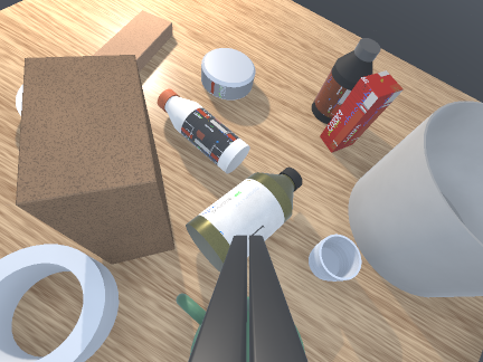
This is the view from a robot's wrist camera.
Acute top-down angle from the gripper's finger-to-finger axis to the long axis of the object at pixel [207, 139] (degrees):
41 degrees
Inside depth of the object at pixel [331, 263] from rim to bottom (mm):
39 mm
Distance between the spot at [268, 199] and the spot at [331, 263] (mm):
128 mm
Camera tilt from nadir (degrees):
29 degrees
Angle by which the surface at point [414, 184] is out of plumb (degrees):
1 degree
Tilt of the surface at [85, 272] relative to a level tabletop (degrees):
0 degrees
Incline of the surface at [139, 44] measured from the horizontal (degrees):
0 degrees
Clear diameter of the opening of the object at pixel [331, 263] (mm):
46 mm
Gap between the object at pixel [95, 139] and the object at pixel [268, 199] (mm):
16 mm
